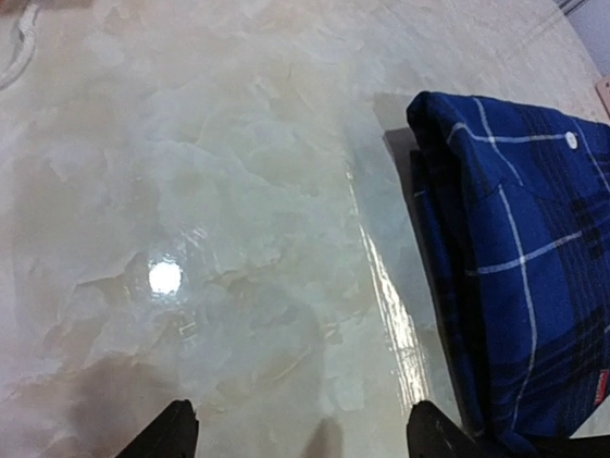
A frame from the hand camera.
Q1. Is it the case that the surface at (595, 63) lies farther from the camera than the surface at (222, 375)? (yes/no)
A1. Yes.

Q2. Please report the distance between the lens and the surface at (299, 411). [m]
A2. 0.129

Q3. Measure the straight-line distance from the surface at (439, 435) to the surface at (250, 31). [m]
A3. 0.194

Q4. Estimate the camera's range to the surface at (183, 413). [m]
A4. 0.084

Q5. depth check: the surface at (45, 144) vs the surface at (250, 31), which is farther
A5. surface at (250, 31)

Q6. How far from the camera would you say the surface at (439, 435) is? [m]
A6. 0.072

